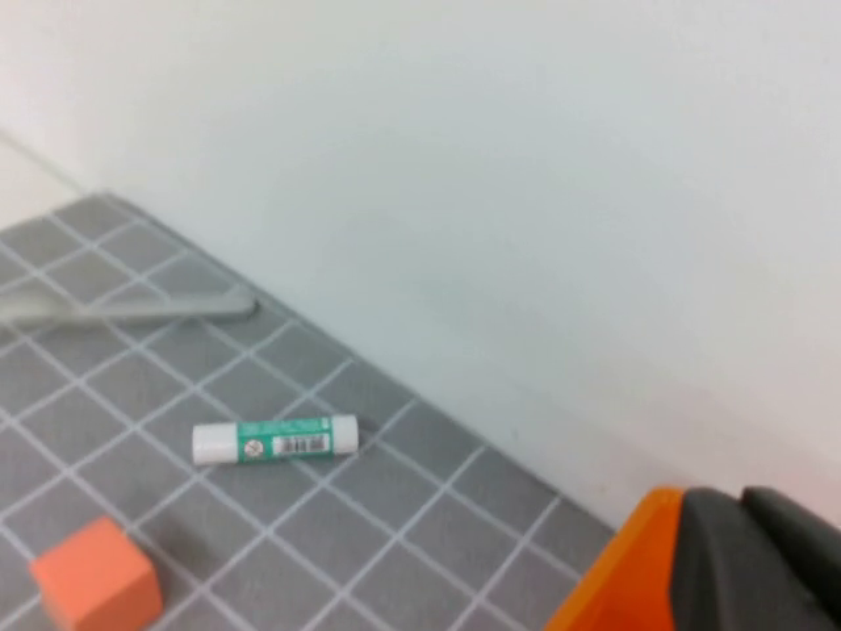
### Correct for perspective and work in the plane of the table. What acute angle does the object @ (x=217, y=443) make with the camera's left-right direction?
approx. 10°

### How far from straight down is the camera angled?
approx. 49°

